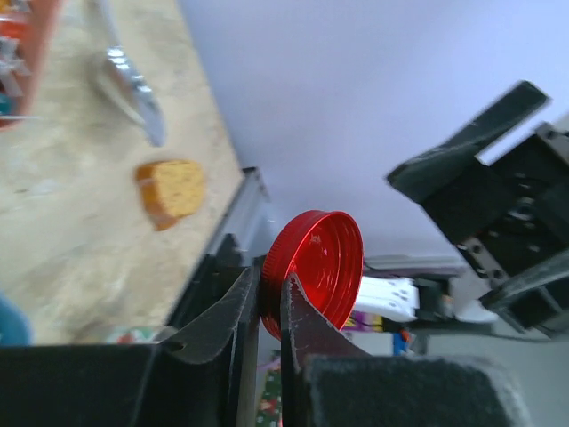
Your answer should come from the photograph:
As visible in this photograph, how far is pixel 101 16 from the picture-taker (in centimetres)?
39.5

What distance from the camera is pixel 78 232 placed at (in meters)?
0.35

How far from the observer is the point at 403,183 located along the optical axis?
0.651 feet

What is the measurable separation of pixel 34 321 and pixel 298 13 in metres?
0.55

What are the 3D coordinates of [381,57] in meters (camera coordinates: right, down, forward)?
(0.153, -0.266, 0.577)

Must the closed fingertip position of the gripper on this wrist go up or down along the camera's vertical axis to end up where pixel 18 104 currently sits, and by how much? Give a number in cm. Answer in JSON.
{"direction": "up", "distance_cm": 11.4}

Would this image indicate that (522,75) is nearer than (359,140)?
Yes

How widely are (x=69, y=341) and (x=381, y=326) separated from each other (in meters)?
0.65

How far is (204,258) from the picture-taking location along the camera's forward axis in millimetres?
564

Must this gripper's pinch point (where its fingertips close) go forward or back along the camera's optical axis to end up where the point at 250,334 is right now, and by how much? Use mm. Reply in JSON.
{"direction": "back", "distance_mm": 52}

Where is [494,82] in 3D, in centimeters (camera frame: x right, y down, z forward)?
(33.9, -22.2, 56.8)

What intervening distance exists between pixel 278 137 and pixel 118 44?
1.145ft

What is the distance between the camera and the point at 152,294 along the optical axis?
443 mm

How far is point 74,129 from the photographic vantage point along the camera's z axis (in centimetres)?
35.1

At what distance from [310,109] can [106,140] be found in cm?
38.4

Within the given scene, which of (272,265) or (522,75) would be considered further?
(522,75)

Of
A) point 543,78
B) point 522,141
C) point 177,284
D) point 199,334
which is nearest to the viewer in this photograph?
point 199,334

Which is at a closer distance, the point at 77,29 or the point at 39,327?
the point at 39,327

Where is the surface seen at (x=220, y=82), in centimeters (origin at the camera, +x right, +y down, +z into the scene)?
(-13.2, -25.4, 65.5)

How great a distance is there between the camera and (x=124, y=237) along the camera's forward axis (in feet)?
1.33

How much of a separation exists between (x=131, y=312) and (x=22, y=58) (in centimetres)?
27.5

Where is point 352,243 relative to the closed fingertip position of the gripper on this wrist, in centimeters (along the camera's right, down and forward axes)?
(3.9, -1.1, 2.6)

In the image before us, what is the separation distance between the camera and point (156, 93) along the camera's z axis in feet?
1.56

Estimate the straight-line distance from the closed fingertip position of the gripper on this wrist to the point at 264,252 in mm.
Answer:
640

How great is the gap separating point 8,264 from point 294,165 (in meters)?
0.54

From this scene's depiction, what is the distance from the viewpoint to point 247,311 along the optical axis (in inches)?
3.93

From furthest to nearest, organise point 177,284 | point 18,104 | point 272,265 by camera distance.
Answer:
point 177,284
point 18,104
point 272,265
